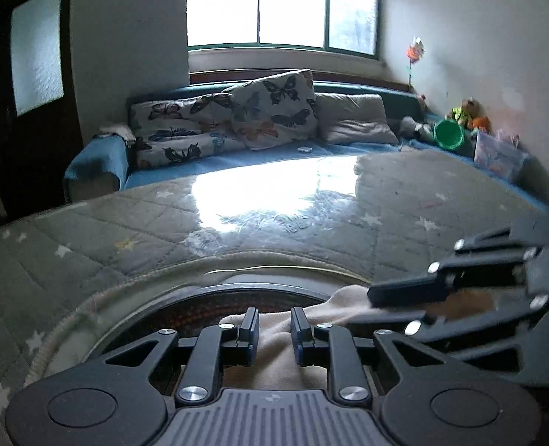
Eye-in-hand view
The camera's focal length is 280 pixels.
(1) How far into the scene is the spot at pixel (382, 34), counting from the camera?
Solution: 2371 mm
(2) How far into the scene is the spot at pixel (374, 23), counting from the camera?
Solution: 2341 mm
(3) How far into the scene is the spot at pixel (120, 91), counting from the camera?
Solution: 1435 mm
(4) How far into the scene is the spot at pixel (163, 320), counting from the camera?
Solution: 174 mm
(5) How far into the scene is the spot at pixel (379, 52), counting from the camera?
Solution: 2516 mm
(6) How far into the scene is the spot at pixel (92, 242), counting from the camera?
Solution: 248 mm
